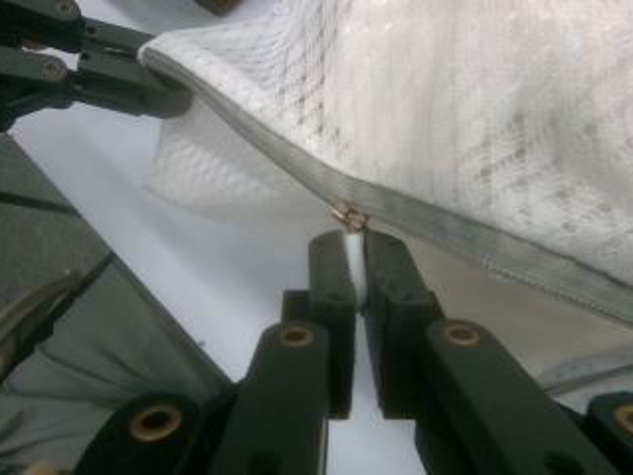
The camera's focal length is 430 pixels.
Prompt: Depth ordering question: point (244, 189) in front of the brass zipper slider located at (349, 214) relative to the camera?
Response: no

